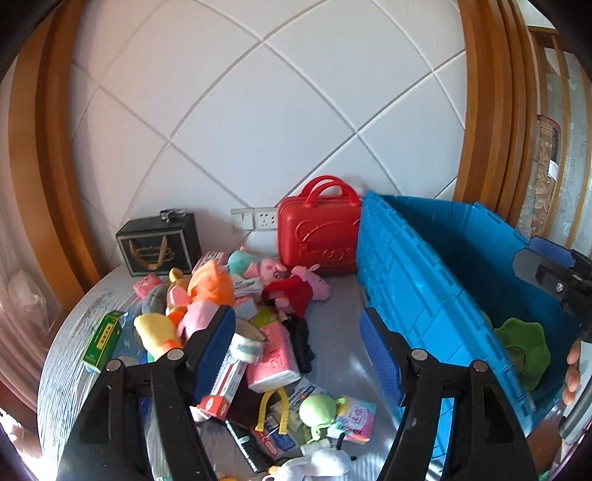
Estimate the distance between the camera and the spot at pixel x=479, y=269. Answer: 49.9 centimeters
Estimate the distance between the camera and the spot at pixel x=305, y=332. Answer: 48.6 centimeters
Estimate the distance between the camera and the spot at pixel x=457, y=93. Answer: 53.3 centimeters
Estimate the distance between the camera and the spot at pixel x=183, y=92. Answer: 49.1 centimeters
